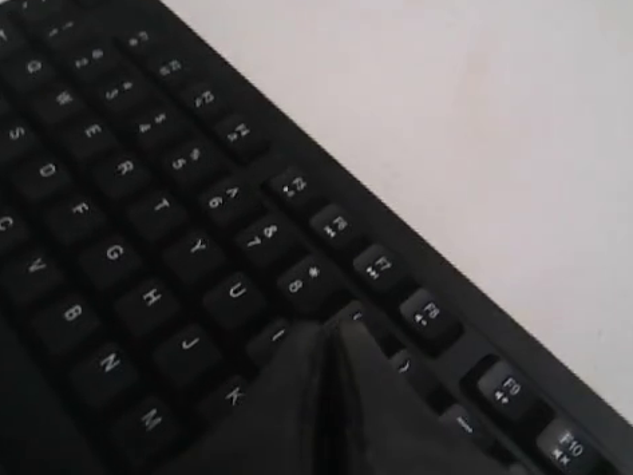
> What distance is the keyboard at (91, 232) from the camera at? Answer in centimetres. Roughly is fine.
19 cm
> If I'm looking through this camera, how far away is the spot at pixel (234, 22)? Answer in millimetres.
278 mm
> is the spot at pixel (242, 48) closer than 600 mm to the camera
Yes
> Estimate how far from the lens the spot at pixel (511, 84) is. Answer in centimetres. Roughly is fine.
27 cm
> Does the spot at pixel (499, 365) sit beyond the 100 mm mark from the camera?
Yes
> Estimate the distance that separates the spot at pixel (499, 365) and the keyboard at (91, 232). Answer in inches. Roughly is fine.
5 in
